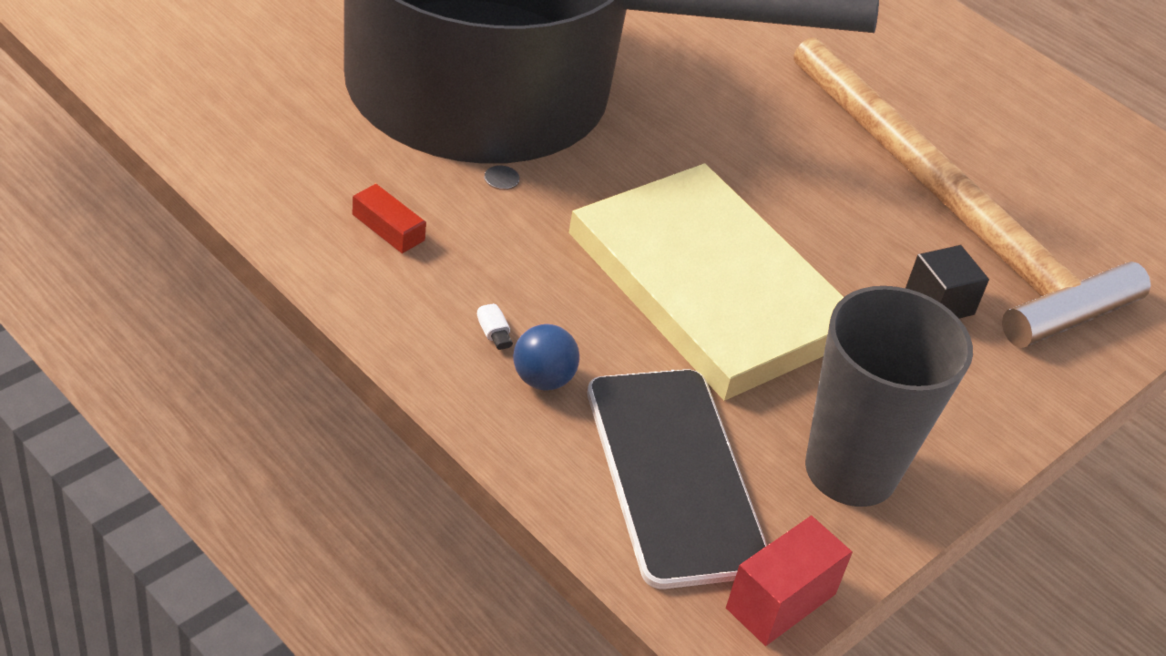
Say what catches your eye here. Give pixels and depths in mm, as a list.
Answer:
- cup [874, 410]: 888 mm
- block [949, 279]: 1057 mm

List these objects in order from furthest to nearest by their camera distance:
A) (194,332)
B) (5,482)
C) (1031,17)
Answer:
(1031,17) > (194,332) > (5,482)

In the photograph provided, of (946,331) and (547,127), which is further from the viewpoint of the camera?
(547,127)

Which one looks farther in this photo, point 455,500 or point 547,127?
point 455,500

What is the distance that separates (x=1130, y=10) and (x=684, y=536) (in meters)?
2.43

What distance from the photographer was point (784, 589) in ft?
2.82

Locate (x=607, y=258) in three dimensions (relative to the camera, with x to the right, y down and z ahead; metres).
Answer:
(0.016, -0.045, 1.062)

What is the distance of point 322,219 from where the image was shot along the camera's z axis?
1.07 m

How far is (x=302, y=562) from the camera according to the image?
193.3 cm

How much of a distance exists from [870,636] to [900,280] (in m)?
0.96

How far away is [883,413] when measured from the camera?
2.909 ft

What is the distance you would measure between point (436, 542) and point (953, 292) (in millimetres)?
1049

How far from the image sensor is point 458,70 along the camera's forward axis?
1.08 meters

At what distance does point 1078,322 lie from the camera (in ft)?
3.53

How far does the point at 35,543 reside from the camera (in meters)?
0.55

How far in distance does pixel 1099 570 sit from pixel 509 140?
1265 millimetres

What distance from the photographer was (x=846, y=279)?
1096 millimetres

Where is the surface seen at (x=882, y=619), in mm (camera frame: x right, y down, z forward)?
(170, 165, 930)
